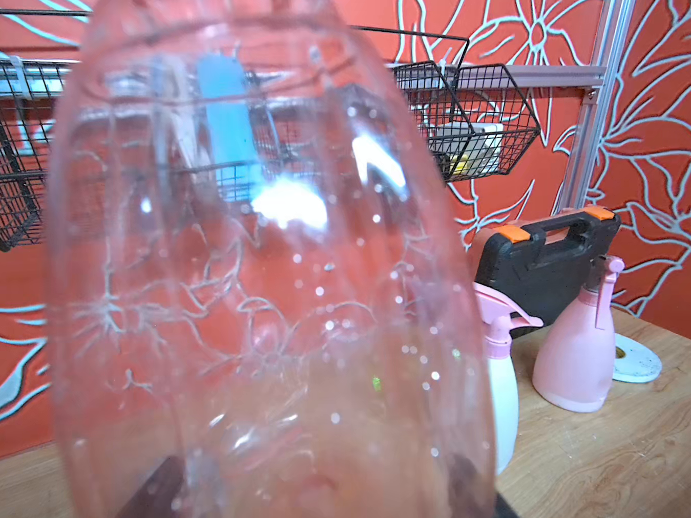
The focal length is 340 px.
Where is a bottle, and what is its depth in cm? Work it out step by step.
Location: (576, 359)
Edges: (568, 410), (584, 283)
Size in pixels = √((584 - 568)² + (410 - 283)²) = 128 px
Real size ≈ 15.4 cm
Distance from the camera = focal length · real size / size in pixels = 340 · 15.4 / 128 = 40.9 cm
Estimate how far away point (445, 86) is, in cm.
50.5
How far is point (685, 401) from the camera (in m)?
0.45
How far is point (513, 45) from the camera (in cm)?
56.6
